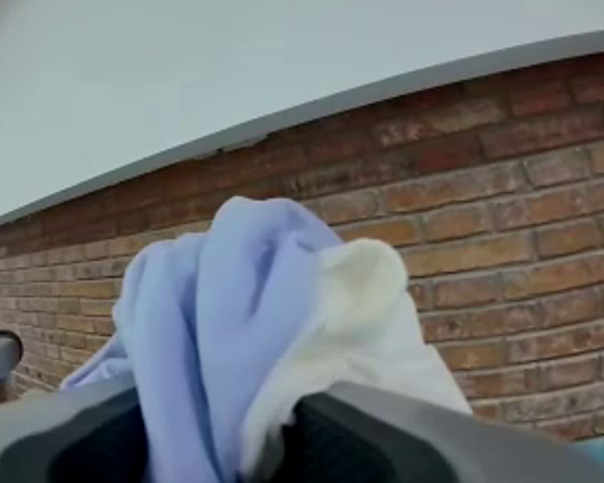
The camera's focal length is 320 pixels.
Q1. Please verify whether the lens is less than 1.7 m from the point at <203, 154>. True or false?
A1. true

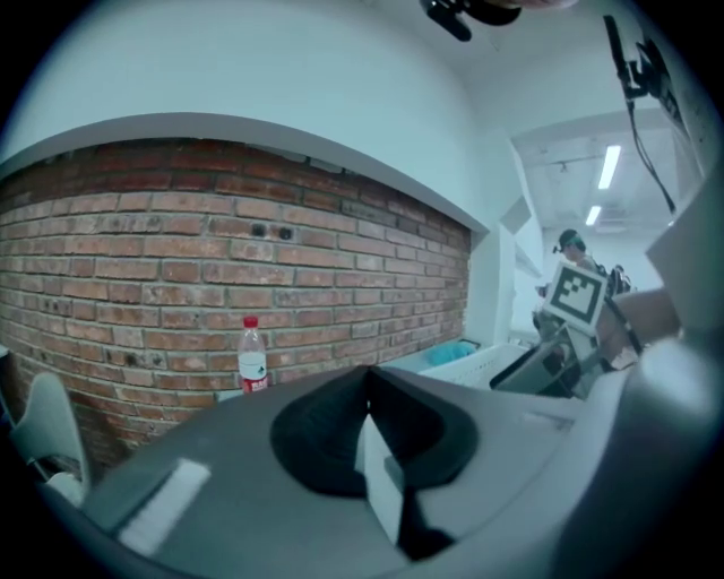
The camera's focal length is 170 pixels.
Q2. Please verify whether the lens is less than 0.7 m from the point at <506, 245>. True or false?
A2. false

